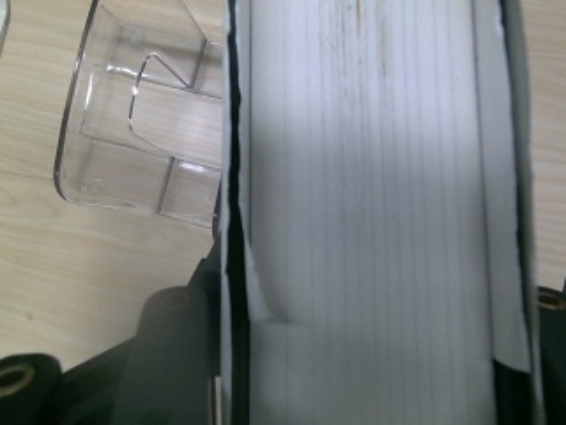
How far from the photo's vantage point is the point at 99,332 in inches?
12.31

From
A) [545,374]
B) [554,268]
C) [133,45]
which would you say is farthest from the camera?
[133,45]

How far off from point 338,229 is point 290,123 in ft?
0.065

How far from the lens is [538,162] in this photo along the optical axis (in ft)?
0.891

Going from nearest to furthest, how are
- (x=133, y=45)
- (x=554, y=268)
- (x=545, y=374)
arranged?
(x=545, y=374)
(x=554, y=268)
(x=133, y=45)

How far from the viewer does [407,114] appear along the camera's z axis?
6.4cm

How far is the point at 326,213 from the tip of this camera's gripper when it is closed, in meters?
0.047

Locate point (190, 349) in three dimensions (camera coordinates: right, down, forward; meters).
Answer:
(-0.015, 0.022, 0.064)

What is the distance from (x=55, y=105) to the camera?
1.057 ft

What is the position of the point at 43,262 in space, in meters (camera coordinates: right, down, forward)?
(-0.194, 0.041, 0.321)

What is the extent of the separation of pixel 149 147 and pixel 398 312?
0.934ft

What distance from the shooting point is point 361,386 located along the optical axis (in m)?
0.065

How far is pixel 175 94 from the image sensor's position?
309 millimetres

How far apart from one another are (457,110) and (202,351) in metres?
0.058

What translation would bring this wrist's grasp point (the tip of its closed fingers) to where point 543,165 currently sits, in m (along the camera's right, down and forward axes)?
(0.177, -0.041, 0.159)

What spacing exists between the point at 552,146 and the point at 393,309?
281mm

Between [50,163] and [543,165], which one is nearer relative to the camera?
[543,165]

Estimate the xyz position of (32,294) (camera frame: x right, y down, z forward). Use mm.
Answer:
(-203, 67, 321)

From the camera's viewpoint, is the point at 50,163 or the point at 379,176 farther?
the point at 50,163

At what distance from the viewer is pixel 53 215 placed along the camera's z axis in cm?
32.0

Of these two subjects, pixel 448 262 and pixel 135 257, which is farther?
pixel 135 257

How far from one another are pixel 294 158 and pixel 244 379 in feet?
0.128

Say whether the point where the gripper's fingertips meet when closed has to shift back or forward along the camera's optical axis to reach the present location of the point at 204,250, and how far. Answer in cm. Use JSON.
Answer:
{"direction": "forward", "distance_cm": 19.1}

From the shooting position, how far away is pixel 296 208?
66 mm

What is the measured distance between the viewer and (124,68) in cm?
31.5

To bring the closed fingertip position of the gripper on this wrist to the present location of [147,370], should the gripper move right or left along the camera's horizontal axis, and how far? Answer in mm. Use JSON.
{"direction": "left", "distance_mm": 35}

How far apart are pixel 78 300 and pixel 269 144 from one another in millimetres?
308
